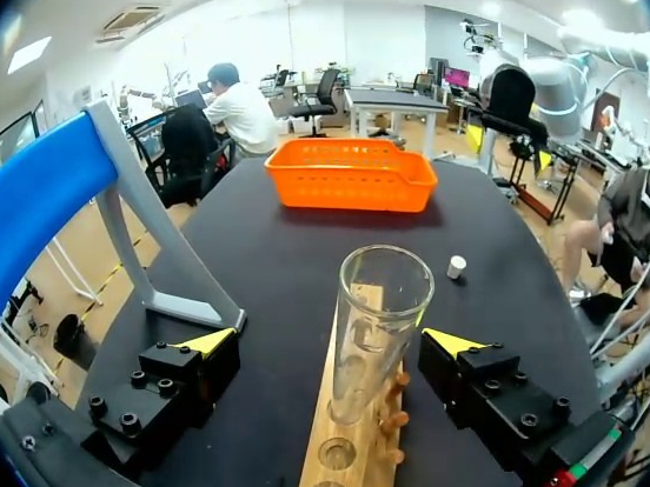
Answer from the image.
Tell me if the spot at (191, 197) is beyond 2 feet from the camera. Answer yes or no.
Yes.
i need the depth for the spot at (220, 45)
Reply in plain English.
Depth: 12.5 feet.
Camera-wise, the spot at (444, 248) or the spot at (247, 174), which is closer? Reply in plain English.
The spot at (444, 248) is closest.
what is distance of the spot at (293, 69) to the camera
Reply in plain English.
The depth is 13.5 feet.
